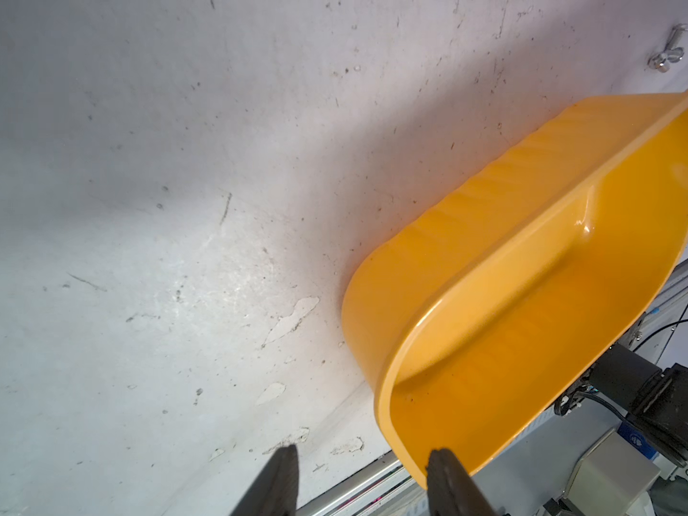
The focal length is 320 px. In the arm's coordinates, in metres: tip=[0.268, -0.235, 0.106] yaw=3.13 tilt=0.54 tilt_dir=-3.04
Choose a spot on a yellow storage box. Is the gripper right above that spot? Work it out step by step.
Yellow storage box: pixel (488, 302)
Spot straight below the gripper: (277, 322)
Offset right in the picture ≈ 0.162 m
Offset up in the picture ≈ -0.030 m, ignoring height (the point only appears above the landing spot because of the viewpoint)
Picture right, in the arm's axes = (cos(yaw), sin(yaw)) = (cos(3.13), sin(3.13)) = (-1.000, 0.012)
Picture up, in the arm's axes = (-sin(yaw), cos(yaw)) = (-0.012, -1.000)
Move = offset right × picture right + offset up × picture up = 0.162 × (-1.000, 0.012) + (-0.030) × (-0.012, -1.000) = (-0.162, 0.032) m
Goal = tip + move = (0.268, -0.235) + (-0.162, 0.032) = (0.106, -0.203) m
Length of the move = √((-0.162)² + 0.032²) = 0.165 m
Lined up (within 0.02 m)? 0.165 ≥ 0.02, so no
